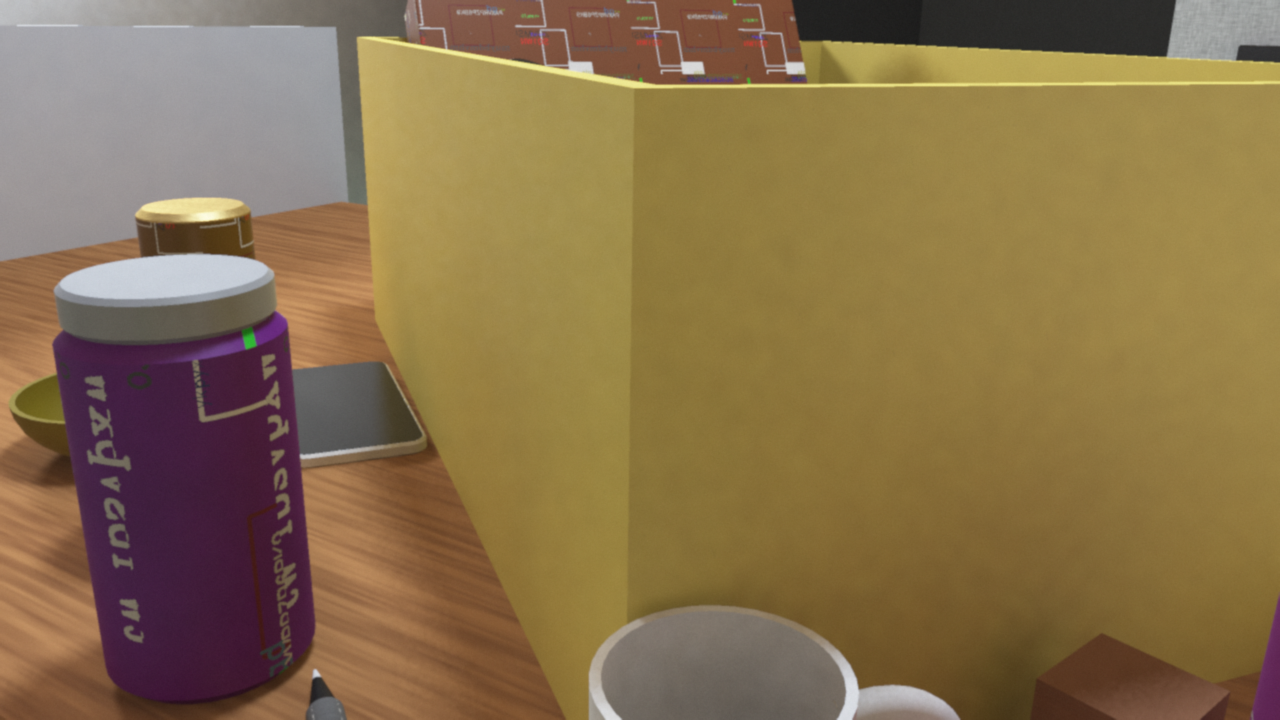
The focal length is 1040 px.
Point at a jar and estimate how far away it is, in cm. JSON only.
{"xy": [186, 472], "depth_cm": 34.1}
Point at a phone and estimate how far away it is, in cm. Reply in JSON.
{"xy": [353, 415], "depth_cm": 62.2}
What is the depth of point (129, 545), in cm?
34.7
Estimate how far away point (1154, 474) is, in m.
0.349
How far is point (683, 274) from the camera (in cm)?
26.6
